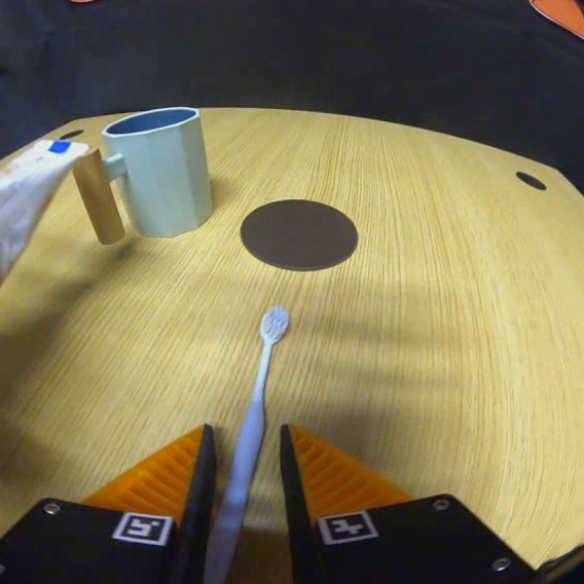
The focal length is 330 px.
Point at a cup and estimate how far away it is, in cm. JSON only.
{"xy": [157, 173], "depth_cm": 20.3}
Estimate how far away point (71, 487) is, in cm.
11.9
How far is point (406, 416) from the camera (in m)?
0.137
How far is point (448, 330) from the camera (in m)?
0.169
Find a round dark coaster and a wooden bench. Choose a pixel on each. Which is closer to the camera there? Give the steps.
Round dark coaster: at (298, 233), depth ≈ 23.8 cm
Wooden bench: at (457, 322), depth ≈ 17.2 cm
Compare the depths: 17.2 < 23.8
Closer: wooden bench
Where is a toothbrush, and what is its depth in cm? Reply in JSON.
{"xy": [255, 394], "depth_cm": 15.1}
